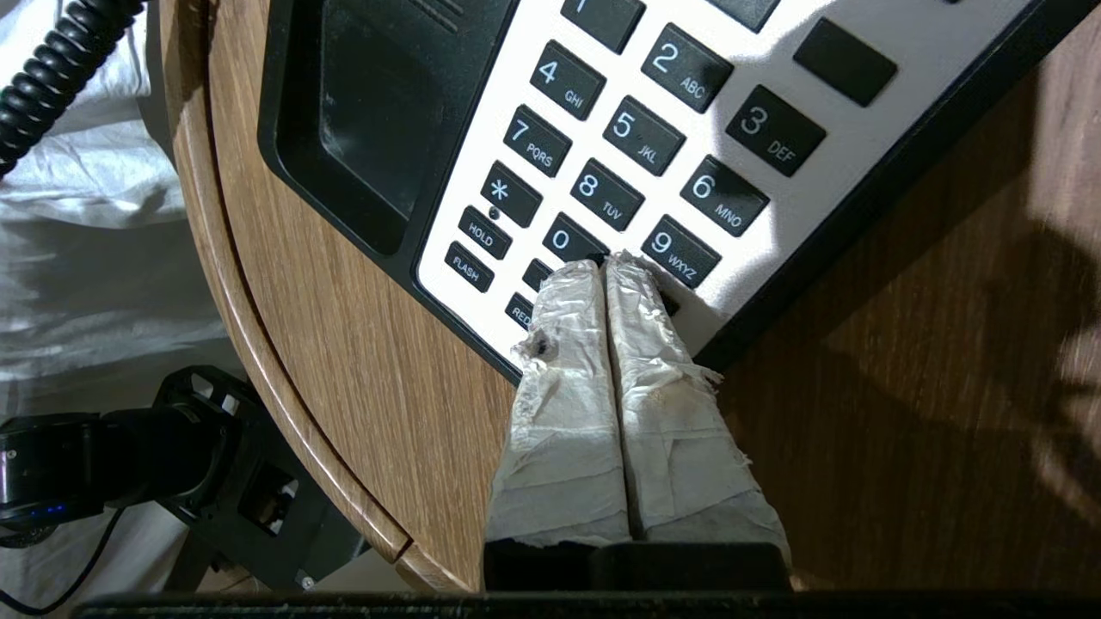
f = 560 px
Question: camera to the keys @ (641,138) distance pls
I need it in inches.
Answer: 4.4 inches

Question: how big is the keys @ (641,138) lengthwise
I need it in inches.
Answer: 0.6 inches

